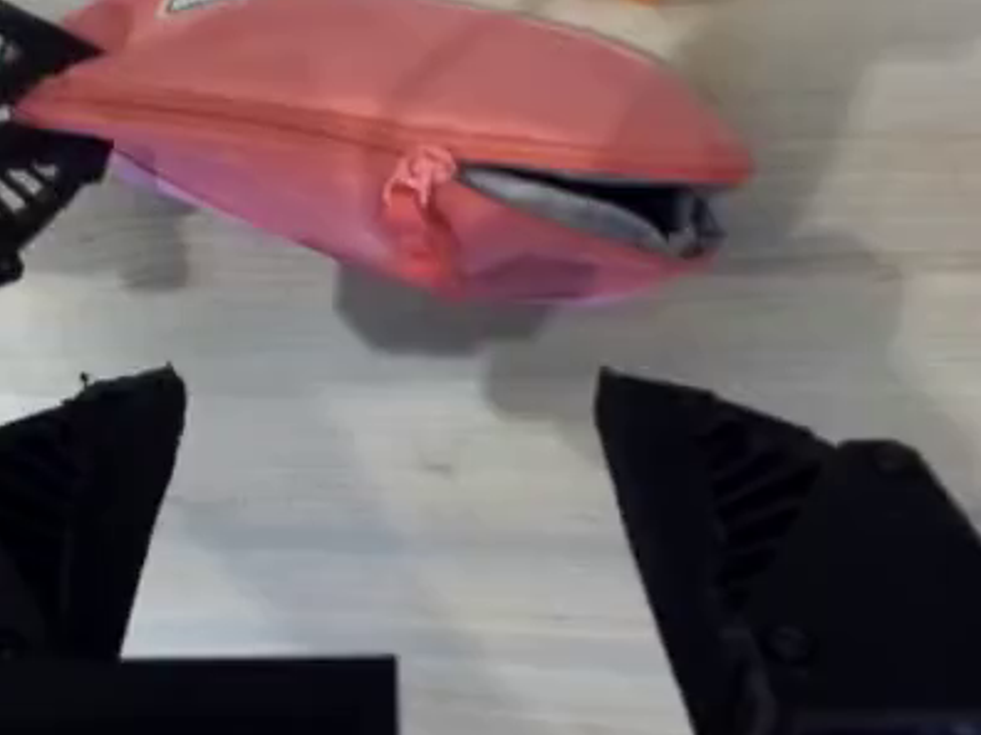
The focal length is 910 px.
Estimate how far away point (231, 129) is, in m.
0.246
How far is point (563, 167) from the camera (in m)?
0.226
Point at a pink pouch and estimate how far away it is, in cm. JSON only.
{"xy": [452, 139], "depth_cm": 23.1}
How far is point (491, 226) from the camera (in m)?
0.240
